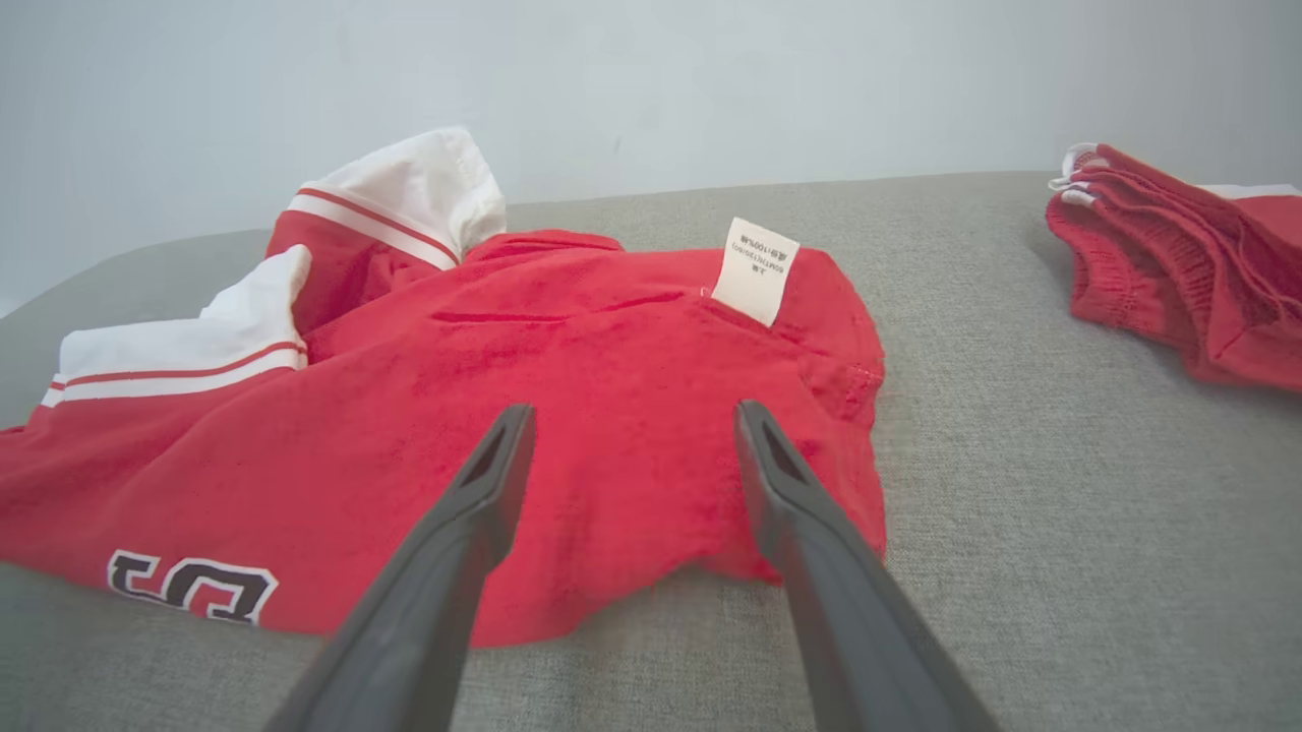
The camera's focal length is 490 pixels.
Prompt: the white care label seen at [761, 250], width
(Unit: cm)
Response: I'd put it at 2.3 cm.

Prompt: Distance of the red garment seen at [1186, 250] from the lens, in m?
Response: It's about 0.191 m away.

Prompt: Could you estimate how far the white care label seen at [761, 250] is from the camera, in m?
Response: The camera is 0.177 m from the white care label seen at [761, 250].

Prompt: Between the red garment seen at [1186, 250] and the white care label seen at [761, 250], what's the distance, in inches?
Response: It comes to 7.1 in.

